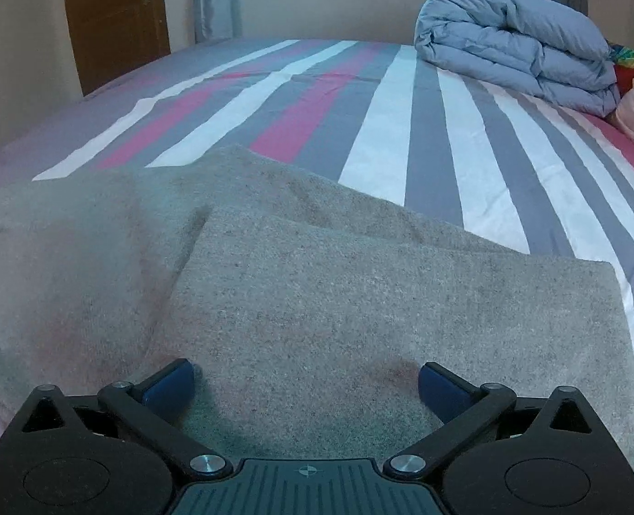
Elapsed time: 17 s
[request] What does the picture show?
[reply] A robot gripper faces a grey cloth on a striped bed, with a bundled blue quilt in the background.
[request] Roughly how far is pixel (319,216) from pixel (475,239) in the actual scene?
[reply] 9.6 cm.
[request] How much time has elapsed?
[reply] 17 seconds have elapsed.
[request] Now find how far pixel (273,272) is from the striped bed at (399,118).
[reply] 27.4 cm.
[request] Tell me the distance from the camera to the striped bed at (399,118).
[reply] 35.0 cm.
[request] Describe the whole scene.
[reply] A bed with a striped sheet in grey, white and pink fills most of the view, with a puffy light blue quilt bundled at the far right. A plain grey cloth lies spread in the foreground, just beyond the gripper's two dark jaws. Behind the bed are a pale wall and part of something brown at the upper left.
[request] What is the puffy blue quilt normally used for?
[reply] Keeping warm in bed
